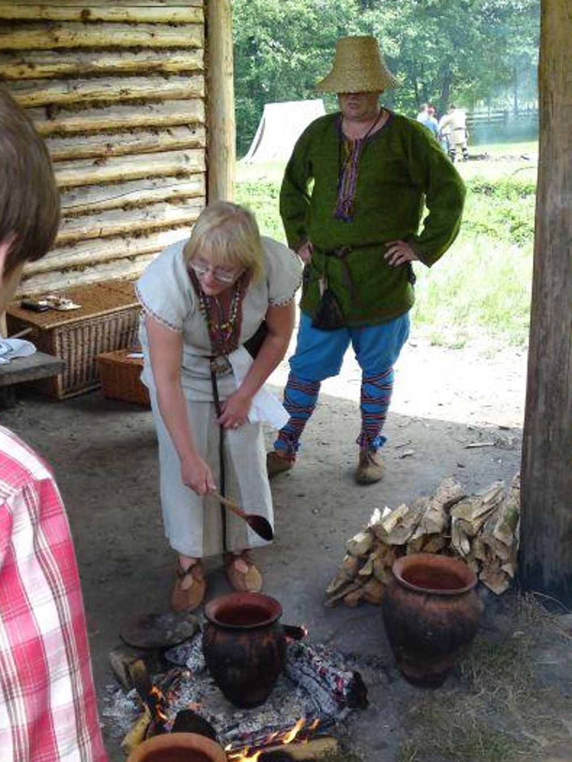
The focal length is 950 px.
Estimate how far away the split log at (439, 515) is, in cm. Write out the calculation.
Edge pixels: (454, 478), (420, 551)
True span ≈ 34.6 cm
Span in pixels = √((454 − 420)² + (551 − 478)²) = 81 px
Distance = focal length × true span ÷ span in pixels = 950 × 34.6 ÷ 81 = 405.8 cm
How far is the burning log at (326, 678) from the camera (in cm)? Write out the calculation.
Edge pixels: (293, 641), (357, 710)
True span ≈ 34.1 cm
Span in pixels = √((357 − 293)² + (710 − 641)²) = 94 px
Distance = focal length × true span ÷ span in pixels = 950 × 34.1 ÷ 94 = 344.6 cm
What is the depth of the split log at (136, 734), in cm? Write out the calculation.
Edge pixels: (150, 715), (124, 752)
True span ≈ 15.6 cm
Span in pixels = √((150 − 124)² + (752 − 715)²) = 45 px
Distance = focal length × true span ÷ span in pixels = 950 × 15.6 ÷ 45 = 329.3 cm
